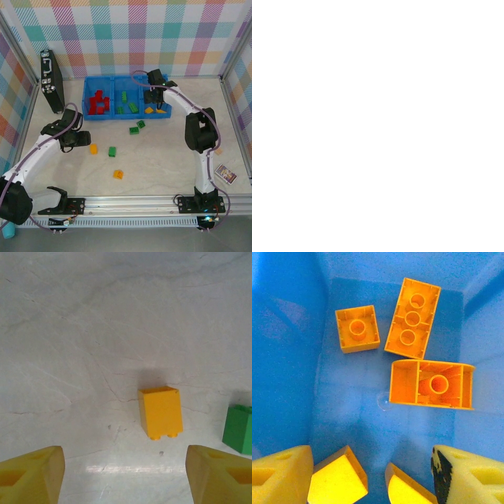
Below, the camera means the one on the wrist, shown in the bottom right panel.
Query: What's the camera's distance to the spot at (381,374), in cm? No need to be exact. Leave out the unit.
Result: 18
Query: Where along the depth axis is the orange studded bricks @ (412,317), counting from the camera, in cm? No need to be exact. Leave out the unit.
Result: 17
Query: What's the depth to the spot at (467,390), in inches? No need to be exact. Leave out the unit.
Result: 6
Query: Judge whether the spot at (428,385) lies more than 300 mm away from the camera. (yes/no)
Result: no
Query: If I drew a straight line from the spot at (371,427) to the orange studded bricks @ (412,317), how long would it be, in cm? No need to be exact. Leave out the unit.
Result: 10
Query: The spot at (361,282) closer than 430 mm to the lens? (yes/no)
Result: yes
